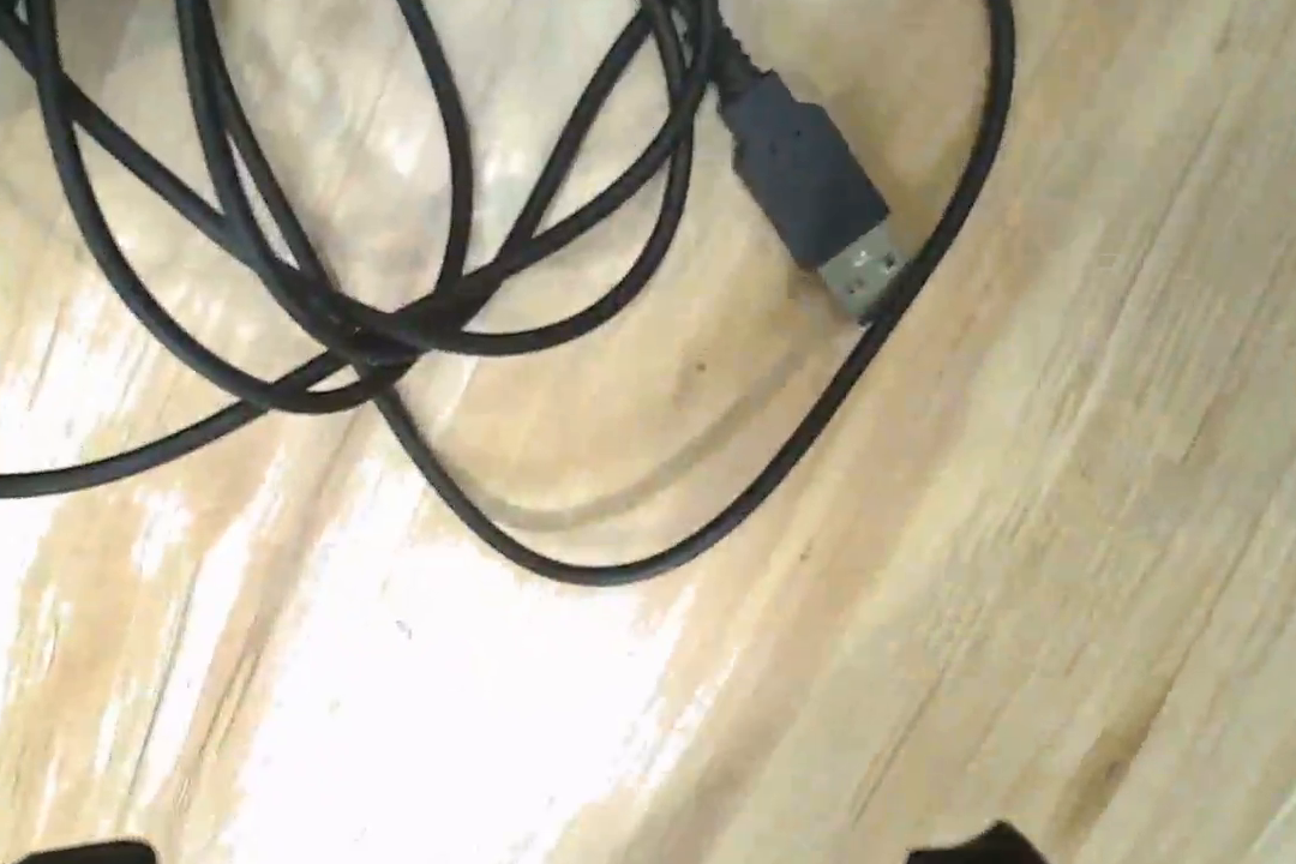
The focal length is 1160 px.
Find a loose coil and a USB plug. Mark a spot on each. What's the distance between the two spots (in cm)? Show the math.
Loose coil: pixel (471, 123), depth ≈ 17.6 cm
USB plug: pixel (819, 190), depth ≈ 17.1 cm
Difference across the image ≈ 5.3 cm
Depth difference = 17.6 − 17.1 = 0.5 cm
Straight-line distance = √(difference across the image² + depth difference²) = √(5.3² + 0.5²) = 5.3 cm
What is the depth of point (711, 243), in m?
0.180
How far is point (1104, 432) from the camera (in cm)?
18.7
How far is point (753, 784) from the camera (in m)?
0.210
